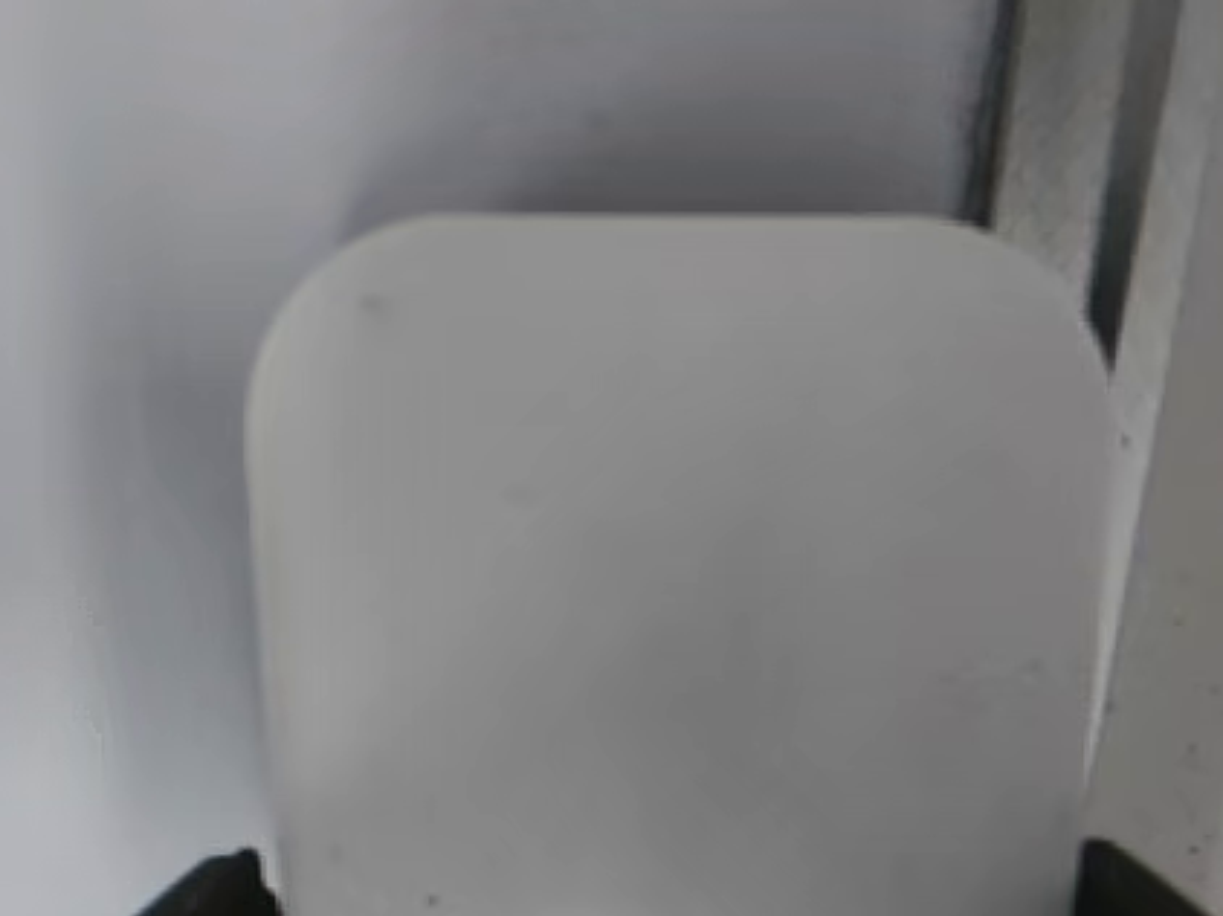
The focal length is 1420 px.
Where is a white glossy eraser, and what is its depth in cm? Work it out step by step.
Pixel: (676, 726)
Edge pixels: (276, 802), (1079, 802)
Size in the image = 1079 - 276 = 803 px
True size ≈ 5.8 cm
Depth = focal length · true size / size in the image = 1420 · 5.8 / 803 = 10.3 cm
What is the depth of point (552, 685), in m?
0.101
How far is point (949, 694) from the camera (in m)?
0.101
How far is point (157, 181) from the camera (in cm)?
12.4
